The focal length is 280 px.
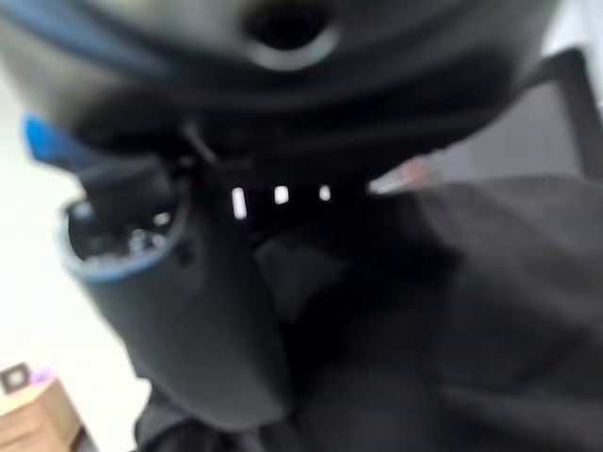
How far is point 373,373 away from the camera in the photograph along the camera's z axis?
0.096 m

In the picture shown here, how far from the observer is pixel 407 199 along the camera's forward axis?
0.429 ft

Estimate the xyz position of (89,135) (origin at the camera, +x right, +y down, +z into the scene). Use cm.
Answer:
(-4.5, -2.1, 6.0)

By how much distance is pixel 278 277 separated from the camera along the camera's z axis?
123 mm

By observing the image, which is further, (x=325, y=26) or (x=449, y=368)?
(x=449, y=368)

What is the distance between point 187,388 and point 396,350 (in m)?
0.068

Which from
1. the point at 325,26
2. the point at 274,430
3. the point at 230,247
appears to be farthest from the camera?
the point at 274,430

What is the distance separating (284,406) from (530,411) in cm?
7.2

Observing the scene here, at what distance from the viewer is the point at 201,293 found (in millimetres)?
61

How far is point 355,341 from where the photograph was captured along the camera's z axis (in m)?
0.104

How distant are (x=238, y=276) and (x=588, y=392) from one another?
103 millimetres

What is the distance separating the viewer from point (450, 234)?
0.405ft

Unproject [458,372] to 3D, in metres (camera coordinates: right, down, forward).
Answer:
(0.050, 0.044, 0.091)

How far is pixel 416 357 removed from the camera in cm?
9.7

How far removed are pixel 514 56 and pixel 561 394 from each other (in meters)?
0.091

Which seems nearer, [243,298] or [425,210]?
[243,298]

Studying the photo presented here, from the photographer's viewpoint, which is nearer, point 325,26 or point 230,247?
point 325,26

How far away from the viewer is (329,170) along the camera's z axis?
7.6 centimetres

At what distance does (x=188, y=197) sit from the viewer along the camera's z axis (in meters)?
0.061

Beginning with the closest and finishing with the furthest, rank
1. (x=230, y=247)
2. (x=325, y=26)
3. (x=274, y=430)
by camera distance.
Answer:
(x=325, y=26) → (x=230, y=247) → (x=274, y=430)

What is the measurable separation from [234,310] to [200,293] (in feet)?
0.036

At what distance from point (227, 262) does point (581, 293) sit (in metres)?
0.124

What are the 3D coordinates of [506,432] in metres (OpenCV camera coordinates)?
(0.058, 0.055, 0.079)
